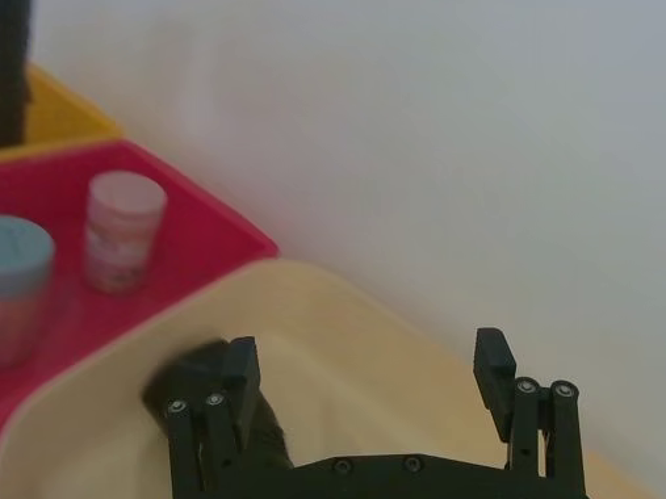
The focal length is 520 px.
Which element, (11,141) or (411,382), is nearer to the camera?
(411,382)

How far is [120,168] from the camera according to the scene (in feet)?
1.42

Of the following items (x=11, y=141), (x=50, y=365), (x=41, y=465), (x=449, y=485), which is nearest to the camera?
(x=449, y=485)

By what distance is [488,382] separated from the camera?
0.529 feet

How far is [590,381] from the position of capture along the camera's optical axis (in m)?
0.37

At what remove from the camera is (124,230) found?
0.36 m

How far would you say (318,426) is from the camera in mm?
361

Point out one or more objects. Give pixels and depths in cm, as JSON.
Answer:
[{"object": "bag", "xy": [177, 381], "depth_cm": 31.4}]

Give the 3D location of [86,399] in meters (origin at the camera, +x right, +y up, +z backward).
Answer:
(-0.124, -0.076, -0.263)

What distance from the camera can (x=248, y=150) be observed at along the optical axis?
1.534ft

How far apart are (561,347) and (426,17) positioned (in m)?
0.26

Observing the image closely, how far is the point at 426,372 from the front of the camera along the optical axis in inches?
14.43

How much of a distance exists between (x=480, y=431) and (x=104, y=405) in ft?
0.80

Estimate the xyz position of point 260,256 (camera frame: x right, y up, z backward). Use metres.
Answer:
(-0.052, -0.005, -0.374)

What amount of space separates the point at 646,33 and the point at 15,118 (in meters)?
0.45

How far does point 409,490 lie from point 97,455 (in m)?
0.24

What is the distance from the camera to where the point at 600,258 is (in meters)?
0.34

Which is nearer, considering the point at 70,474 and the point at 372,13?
the point at 70,474
